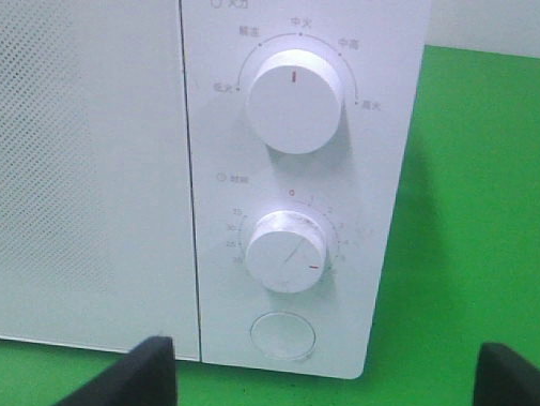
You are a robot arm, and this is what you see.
**What distance along the pointing axis separates the jaws from the round button located at x=283, y=335?
[A] 12 inches [B] 6 inches**
[B]

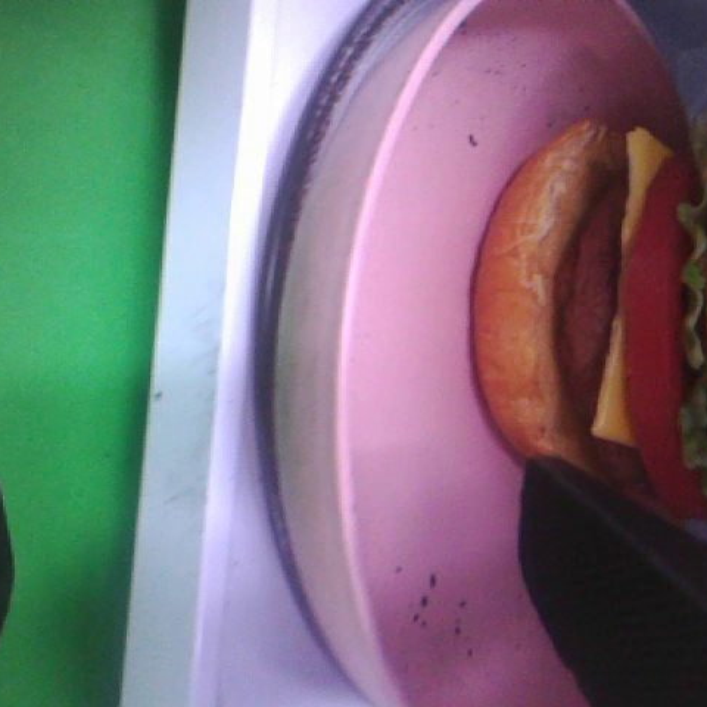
**What distance along the pointing axis separates the jaws from the burger located at x=594, y=338? I need it in inches. A rough figure will do.**
3 inches

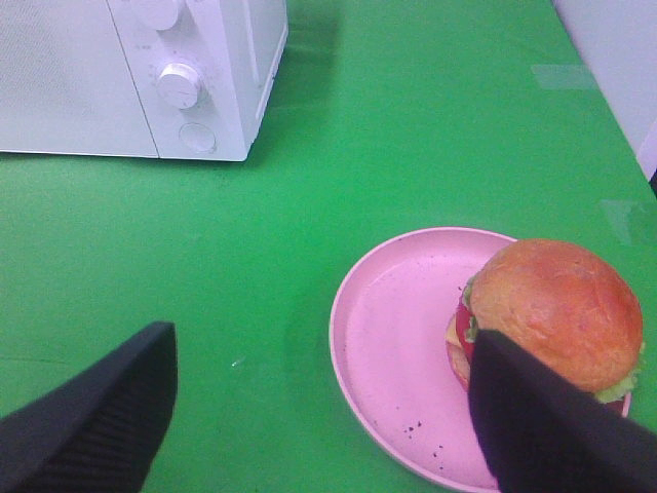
**What distance along the pointing axis separates the jaws from the burger located at x=556, y=304?
[A] 3 inches [B] 7 inches**
[B]

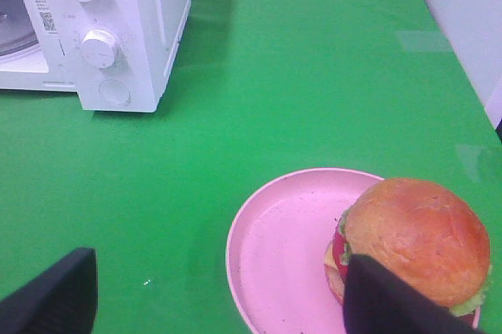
**What distance along the pointing axis separates the jaws from the plate located at x=286, y=263?
[A] 9 inches [B] 20 inches**
[A]

